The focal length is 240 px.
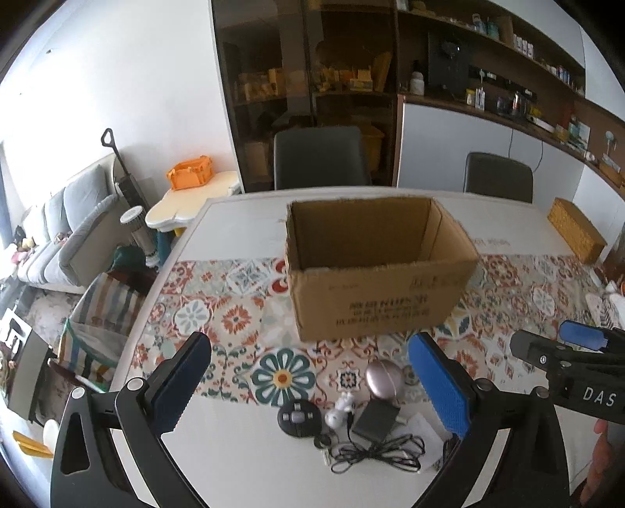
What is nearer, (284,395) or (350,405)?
(350,405)

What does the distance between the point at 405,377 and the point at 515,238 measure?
0.528 metres

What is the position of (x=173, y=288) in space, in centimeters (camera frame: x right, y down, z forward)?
(-29.0, 4.8, 45.2)

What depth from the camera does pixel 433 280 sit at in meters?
0.250

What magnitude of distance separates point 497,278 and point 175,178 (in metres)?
1.726

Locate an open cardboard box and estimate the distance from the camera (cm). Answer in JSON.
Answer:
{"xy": [374, 289], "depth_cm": 25.6}

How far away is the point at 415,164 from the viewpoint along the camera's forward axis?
101.9 centimetres

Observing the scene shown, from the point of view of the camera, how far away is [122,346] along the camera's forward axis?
38.2 cm

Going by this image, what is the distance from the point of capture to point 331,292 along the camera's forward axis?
25.8cm

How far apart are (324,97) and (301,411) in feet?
4.109

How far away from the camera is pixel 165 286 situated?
456mm

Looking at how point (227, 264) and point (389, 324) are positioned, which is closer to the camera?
point (389, 324)

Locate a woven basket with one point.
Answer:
(576, 231)

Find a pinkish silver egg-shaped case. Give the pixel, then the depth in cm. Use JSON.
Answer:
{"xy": [385, 379], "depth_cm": 27.2}

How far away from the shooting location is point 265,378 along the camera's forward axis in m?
0.312

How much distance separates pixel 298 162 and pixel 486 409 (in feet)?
3.247

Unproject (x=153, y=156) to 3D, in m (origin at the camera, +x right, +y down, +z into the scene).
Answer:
(-1.216, -0.846, 1.438)

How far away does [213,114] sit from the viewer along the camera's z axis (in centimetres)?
126.5

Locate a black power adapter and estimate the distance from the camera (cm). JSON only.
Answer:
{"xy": [375, 417], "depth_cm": 23.7}

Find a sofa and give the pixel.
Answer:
[66, 231]

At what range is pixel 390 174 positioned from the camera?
46.86 inches

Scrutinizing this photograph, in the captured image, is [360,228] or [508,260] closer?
[360,228]

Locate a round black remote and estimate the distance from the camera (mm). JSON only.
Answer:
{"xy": [298, 419], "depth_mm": 246}
